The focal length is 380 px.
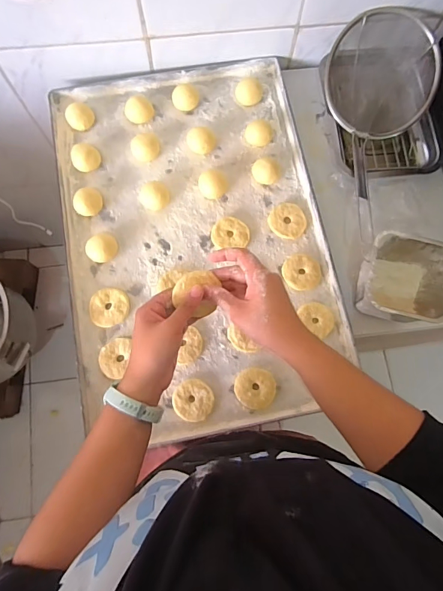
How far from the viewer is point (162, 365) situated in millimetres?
399

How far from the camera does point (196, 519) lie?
8.64 inches

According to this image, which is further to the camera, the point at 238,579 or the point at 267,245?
the point at 267,245

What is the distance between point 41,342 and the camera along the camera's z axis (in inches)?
51.05

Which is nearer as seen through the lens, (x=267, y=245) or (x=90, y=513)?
(x=90, y=513)

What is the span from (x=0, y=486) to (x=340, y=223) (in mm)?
1245

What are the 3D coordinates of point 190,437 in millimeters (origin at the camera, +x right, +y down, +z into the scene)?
(-45, 205, 549)

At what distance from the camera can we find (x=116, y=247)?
0.60 meters

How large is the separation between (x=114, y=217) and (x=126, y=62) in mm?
270

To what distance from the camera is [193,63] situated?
2.205ft

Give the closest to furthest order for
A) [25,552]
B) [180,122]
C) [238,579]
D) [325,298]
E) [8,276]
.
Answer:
[238,579] → [25,552] → [325,298] → [180,122] → [8,276]

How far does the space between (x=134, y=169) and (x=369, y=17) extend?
1.494 feet

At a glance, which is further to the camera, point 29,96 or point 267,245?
point 29,96

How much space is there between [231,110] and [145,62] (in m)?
0.17

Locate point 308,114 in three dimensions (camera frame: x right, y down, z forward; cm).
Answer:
(15.8, -33.1, 69.6)

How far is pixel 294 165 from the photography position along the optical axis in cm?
65.5

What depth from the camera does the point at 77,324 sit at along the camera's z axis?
0.58m

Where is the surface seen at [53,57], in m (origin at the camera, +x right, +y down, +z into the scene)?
(-0.278, -0.394, 0.632)

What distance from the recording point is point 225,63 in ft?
2.23

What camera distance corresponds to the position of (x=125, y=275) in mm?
606

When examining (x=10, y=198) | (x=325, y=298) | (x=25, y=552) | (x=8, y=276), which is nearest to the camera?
(x=25, y=552)

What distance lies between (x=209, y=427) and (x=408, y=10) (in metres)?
0.72

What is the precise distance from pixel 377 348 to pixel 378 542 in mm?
1194
